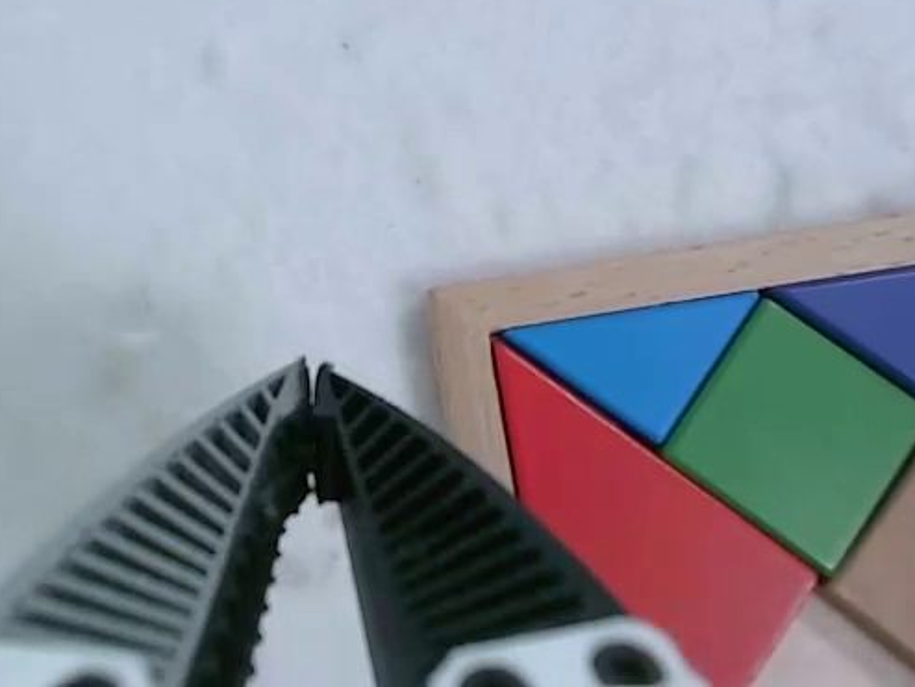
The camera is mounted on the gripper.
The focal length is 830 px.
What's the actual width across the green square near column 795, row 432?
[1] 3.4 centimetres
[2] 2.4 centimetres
[1] 3.4 centimetres
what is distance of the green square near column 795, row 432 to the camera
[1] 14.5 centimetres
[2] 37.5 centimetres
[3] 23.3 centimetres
[1] 14.5 centimetres
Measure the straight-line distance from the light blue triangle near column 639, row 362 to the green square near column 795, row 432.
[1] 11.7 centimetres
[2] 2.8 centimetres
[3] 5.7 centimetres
[2] 2.8 centimetres
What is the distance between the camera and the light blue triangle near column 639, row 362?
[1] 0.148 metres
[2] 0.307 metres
[1] 0.148 metres
